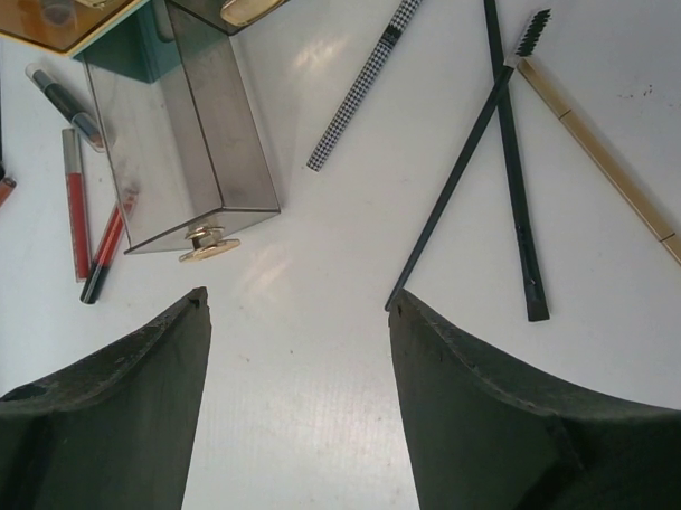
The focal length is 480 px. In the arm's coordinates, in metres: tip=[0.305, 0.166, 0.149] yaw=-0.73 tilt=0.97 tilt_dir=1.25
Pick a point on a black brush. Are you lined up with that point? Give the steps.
Black brush: pixel (539, 18)
Spot straight below the gripper: (425, 264)
Error right in the picture ≈ 0.058 m
Error up in the picture ≈ 0.122 m
Picture right, in the arm's axes = (cos(yaw), sin(yaw)) = (cos(-0.73), sin(-0.73)) = (0.745, -0.667)
Picture up, in the arm's axes = (-sin(yaw), cos(yaw)) = (0.667, 0.745)
Move = error right · picture right + error up · picture up = 0.058 · (0.745, -0.667) + 0.122 · (0.667, 0.745) = (0.125, 0.052) m
Goal = tip + move = (0.305, 0.166) + (0.125, 0.052) = (0.430, 0.218) m
Distance to move = √(0.125² + 0.052²) = 0.135 m
Lined up (within 0.02 m)? 0.135 ≥ 0.02, so no
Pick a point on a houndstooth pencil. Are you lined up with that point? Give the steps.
Houndstooth pencil: pixel (385, 52)
Spot straight below the gripper: (425, 264)
Error right in the picture ≈ -0.024 m
Error up in the picture ≈ 0.122 m
Picture right, in the arm's axes = (cos(yaw), sin(yaw)) = (cos(-0.73), sin(-0.73)) = (0.745, -0.667)
Picture up, in the arm's axes = (-sin(yaw), cos(yaw)) = (0.667, 0.745)
Move = error right · picture right + error up · picture up = -0.024 · (0.745, -0.667) + 0.122 · (0.667, 0.745) = (0.063, 0.107) m
Goal = tip + move = (0.305, 0.166) + (0.063, 0.107) = (0.368, 0.273) m
Distance to move = √(0.063² + 0.107²) = 0.124 m
Lined up (within 0.02 m)? 0.124 ≥ 0.02, so no
